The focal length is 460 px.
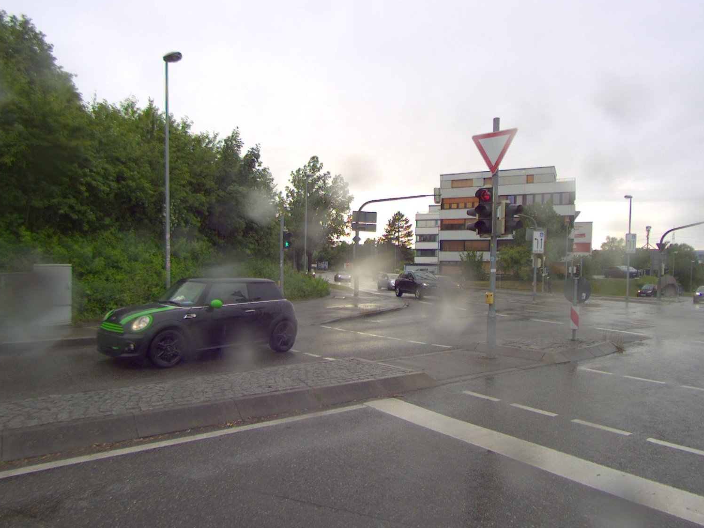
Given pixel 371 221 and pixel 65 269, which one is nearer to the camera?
pixel 65 269

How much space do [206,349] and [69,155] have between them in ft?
33.3

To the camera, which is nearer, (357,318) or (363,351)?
(363,351)

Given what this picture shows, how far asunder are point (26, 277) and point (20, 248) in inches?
125

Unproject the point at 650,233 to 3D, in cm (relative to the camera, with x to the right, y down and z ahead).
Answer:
(2298, -221, 3756)

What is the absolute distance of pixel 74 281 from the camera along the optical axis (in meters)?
12.9

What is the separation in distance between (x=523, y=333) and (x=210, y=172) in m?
16.8

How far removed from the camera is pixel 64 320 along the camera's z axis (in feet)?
36.3

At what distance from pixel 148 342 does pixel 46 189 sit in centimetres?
878

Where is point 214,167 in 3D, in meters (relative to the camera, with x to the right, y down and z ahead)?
(-6.69, -4.46, 22.03)

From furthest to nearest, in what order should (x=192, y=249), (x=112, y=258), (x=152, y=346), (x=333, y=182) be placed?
(x=333, y=182)
(x=192, y=249)
(x=112, y=258)
(x=152, y=346)

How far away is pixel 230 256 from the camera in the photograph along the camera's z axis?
21.1 meters

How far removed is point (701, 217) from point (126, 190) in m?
40.7

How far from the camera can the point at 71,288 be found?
1207cm

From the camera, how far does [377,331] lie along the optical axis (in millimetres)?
11988

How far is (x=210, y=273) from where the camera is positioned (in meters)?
18.5

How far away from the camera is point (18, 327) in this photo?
10150 millimetres

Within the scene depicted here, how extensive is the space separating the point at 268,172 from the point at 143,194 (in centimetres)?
1081

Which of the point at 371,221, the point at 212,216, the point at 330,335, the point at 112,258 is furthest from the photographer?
the point at 371,221

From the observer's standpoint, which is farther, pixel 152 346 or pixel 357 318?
pixel 357 318

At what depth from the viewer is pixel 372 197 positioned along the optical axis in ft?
97.9

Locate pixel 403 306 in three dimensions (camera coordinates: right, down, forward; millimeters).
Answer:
(2212, 1759, 20180)

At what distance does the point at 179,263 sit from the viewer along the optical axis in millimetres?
17778
